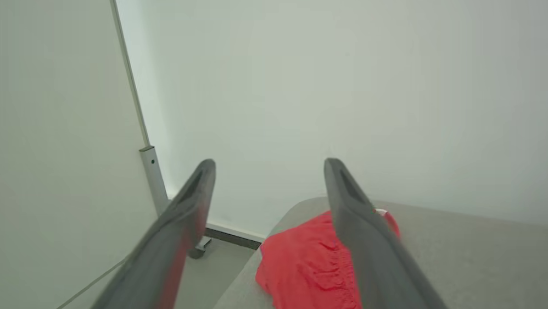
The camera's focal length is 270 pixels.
what depth is the spot at x=244, y=293 at
(in millimeters)
346 mm
Estimate the extra distance from the camera to the spot at x=124, y=180 compared with the spot at x=78, y=207. (in millimeters)
102 mm
Could you check which is nearer to the camera, the spot at x=227, y=229 or the spot at x=267, y=159?
the spot at x=267, y=159
Would the spot at x=392, y=272 be more than 100 mm from the camera in this shot?
no
Checking: how far is the spot at x=126, y=216 from my camera right now, in millimeters?
777 mm
how far is it the spot at x=227, y=229 to the spot at x=126, y=216
(in millimeters)
313 mm
